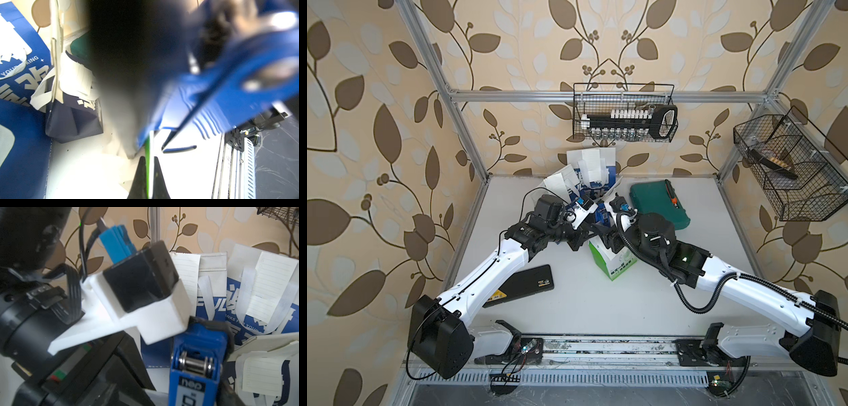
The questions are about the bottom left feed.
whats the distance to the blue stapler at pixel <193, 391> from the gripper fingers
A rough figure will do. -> Around 2 centimetres to the blue stapler at pixel <193, 391>.
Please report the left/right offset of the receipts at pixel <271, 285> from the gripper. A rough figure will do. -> Estimate: 24 centimetres right.
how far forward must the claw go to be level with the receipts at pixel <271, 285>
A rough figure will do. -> The receipts at pixel <271, 285> is 28 centimetres ahead.
